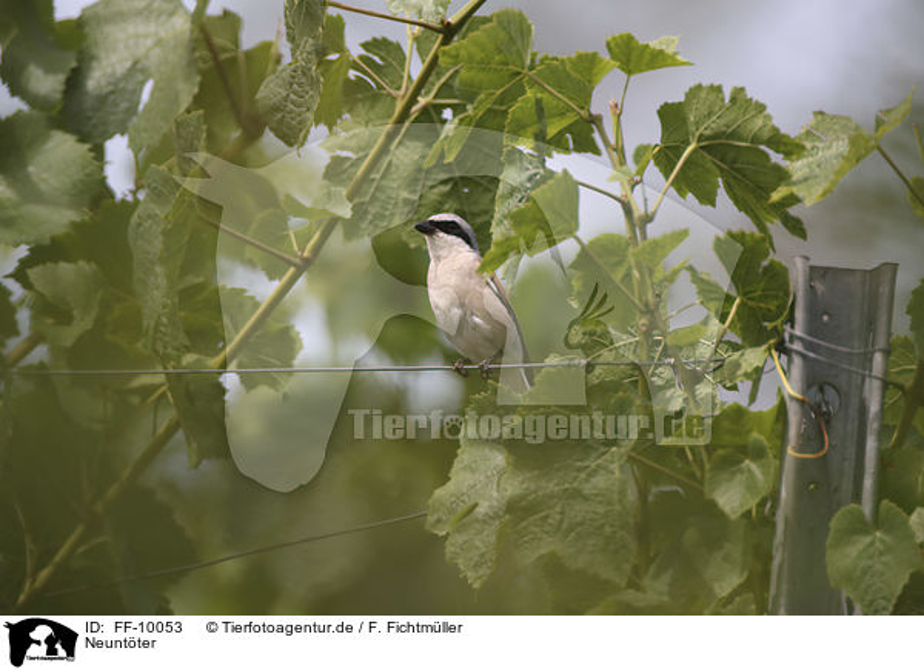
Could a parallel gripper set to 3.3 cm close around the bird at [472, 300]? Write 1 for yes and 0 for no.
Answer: 0
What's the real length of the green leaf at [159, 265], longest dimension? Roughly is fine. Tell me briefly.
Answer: 17 cm or so.
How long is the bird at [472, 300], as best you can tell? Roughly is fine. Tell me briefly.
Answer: Roughly 17 cm.
